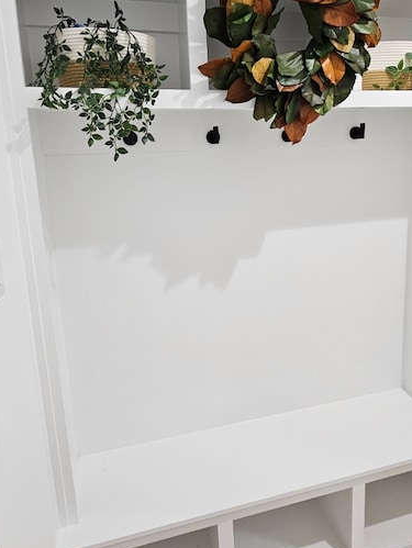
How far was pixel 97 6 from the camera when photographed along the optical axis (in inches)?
48.6

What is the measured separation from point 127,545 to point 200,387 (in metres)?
0.52

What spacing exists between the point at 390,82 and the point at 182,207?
748 millimetres

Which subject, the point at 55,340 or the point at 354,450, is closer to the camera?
the point at 55,340

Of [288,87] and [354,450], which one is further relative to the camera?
[354,450]

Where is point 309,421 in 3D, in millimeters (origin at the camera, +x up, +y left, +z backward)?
(-547, -393, -1710)

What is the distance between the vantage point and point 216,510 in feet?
4.40

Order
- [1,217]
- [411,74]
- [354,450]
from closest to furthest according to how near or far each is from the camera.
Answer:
[1,217] → [411,74] → [354,450]

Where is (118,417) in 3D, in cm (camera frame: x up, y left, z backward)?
(-49, 30, -161)

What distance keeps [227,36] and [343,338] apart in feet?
3.96

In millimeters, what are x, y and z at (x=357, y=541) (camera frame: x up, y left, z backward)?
(-883, -509, -1540)

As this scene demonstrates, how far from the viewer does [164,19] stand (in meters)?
1.28

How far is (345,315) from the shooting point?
173 cm

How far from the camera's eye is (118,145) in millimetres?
1310

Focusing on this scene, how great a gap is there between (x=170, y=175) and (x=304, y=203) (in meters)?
0.49

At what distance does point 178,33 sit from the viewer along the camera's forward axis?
1.30m

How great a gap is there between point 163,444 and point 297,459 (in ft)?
1.55

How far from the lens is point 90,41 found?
3.30 ft

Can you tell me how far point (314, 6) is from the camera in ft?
3.27

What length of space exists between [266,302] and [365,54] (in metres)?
0.89

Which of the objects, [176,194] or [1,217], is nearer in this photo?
[1,217]

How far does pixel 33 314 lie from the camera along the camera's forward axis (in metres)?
1.16

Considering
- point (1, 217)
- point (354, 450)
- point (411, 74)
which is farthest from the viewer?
point (354, 450)
